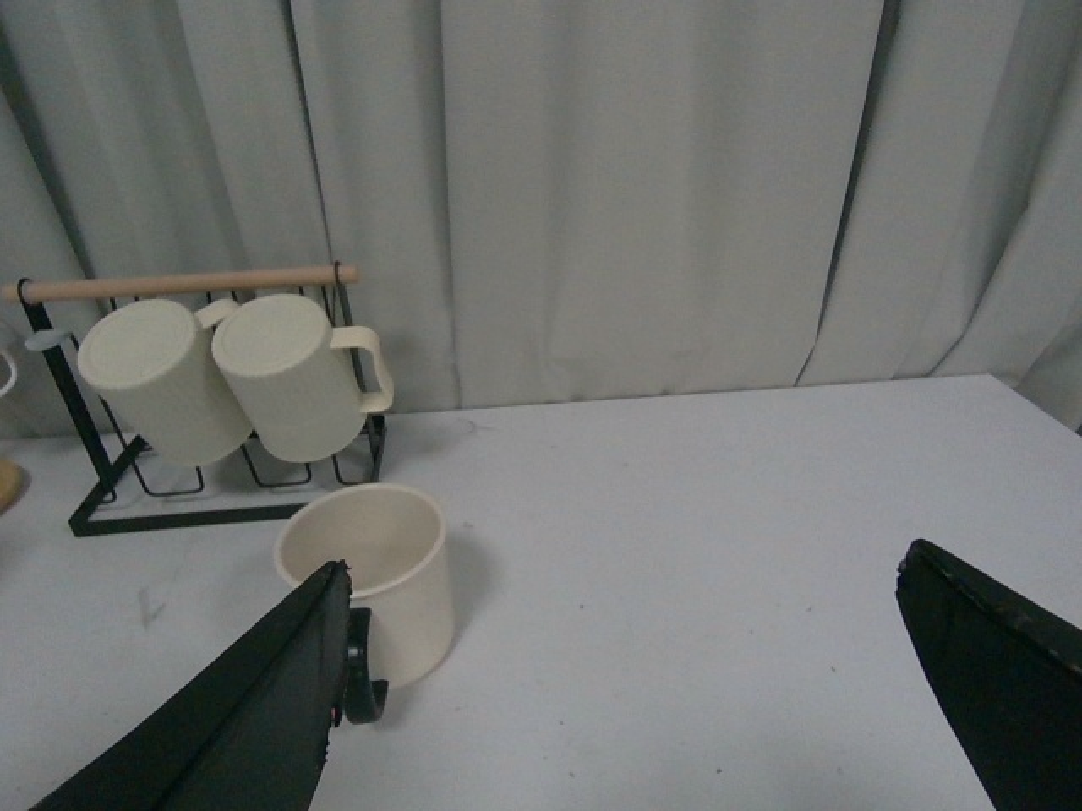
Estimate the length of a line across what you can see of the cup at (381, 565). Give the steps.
Real span ≈ 11.5 cm
Endpoints: (321, 497), (450, 642)
Span in pixels = √((450 − 321)² + (642 − 497)²) = 194 px
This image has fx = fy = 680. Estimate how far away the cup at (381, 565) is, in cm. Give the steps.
Depth = focal length × real span / span in pixels = 680 × 11.5 / 194 = 40.3 cm
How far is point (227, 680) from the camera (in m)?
0.076
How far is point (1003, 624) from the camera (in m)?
0.075
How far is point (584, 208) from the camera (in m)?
0.527
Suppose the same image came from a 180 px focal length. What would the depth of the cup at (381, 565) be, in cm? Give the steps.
Depth = focal length × real span / span in pixels = 180 × 11.5 / 194 = 10.7 cm
